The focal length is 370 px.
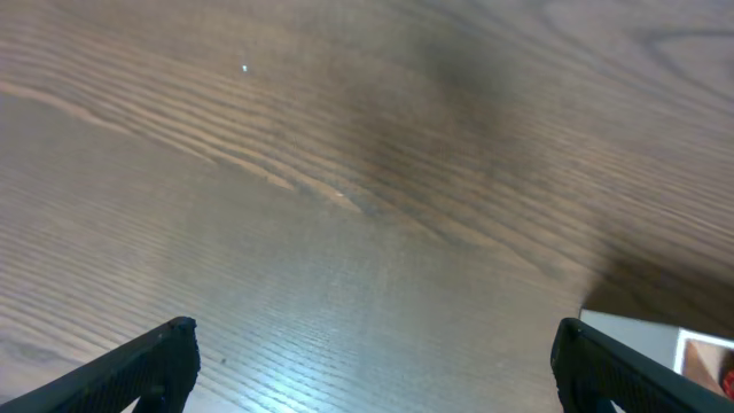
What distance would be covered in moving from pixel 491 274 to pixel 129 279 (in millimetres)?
304

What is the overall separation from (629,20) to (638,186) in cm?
16.3

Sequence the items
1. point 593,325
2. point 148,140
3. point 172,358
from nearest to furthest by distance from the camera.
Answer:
point 172,358 → point 593,325 → point 148,140

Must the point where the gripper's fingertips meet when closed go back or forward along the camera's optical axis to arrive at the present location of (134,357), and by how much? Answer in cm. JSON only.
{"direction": "back", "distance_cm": 1.9}

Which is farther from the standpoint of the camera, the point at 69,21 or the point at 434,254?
the point at 69,21

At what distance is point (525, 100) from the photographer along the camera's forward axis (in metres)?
0.340

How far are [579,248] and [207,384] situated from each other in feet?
1.085

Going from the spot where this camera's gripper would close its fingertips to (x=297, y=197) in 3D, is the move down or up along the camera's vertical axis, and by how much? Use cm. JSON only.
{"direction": "up", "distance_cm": 4.2}

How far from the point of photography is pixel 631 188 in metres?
0.329

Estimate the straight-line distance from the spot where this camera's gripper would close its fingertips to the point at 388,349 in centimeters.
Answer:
22.5

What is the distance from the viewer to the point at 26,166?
322mm

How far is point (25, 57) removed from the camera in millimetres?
339

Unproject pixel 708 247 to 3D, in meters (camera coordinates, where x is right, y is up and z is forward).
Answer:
(0.296, -0.035, 0.322)

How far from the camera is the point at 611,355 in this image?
7.2cm

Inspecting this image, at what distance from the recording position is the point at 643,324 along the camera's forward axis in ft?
0.782

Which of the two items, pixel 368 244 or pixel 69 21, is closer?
pixel 368 244

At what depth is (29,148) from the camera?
1.067ft

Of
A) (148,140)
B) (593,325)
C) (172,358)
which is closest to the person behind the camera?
(172,358)

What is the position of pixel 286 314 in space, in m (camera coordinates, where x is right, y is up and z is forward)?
(-0.069, -0.089, 0.307)

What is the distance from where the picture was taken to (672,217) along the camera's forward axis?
0.326m

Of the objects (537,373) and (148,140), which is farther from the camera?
(148,140)

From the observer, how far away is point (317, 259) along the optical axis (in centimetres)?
31.4

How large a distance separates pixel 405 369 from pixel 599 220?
211 mm

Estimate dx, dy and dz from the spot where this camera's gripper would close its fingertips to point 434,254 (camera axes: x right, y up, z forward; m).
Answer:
(0.055, -0.006, 0.222)

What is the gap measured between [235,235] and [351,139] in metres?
0.130

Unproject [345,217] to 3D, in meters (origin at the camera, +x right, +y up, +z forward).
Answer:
(-0.021, -0.009, 0.321)

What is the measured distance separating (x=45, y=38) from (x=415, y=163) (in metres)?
0.362
